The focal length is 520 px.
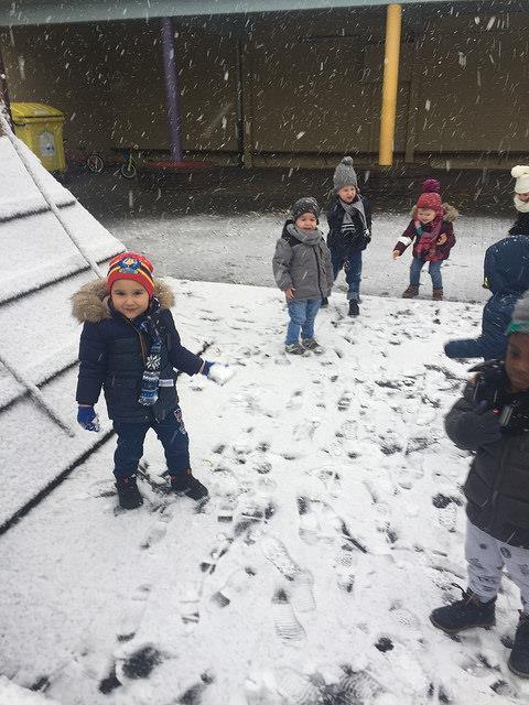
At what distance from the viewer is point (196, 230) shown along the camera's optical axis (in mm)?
9008

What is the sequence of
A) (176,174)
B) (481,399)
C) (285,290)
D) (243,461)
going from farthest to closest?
(176,174)
(285,290)
(243,461)
(481,399)

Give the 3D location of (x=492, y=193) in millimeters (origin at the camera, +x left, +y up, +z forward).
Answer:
(-5103, 3571, 11734)

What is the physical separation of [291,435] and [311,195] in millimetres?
9311

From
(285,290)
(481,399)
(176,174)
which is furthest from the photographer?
(176,174)

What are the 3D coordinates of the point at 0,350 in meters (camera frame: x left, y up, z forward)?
(1.56, 0.01, 3.09)

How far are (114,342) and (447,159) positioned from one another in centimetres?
1556

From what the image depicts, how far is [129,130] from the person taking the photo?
18312 mm

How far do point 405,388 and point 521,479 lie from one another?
220 cm

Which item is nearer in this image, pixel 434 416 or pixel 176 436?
pixel 176 436

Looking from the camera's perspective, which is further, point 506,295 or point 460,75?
point 460,75

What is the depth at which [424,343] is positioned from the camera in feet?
15.1

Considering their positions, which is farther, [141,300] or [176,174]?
[176,174]

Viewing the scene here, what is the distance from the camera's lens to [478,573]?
2.01 m

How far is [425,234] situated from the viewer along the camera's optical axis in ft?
17.3

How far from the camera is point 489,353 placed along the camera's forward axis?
2523 millimetres

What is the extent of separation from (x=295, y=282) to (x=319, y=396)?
1.01m

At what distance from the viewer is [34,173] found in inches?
159

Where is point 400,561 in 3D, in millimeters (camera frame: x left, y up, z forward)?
(-628, -963, 2414)

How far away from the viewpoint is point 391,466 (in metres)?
3.05

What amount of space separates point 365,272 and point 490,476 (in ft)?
16.9

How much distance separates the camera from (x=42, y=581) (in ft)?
7.61

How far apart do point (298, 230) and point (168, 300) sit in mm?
1903
